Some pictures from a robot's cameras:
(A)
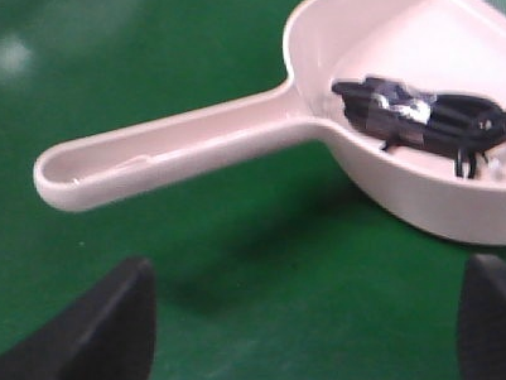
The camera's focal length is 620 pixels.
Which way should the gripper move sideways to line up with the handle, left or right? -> left
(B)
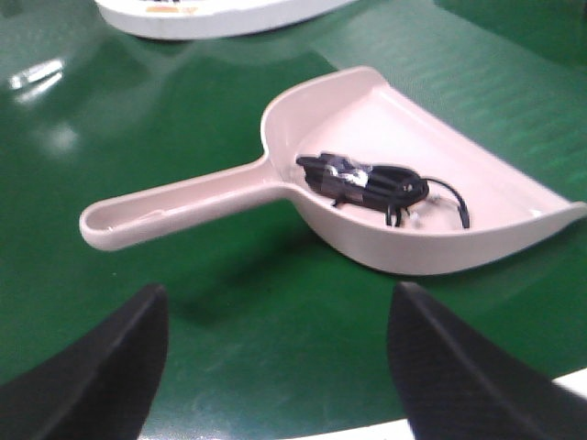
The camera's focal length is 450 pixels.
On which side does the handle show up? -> left
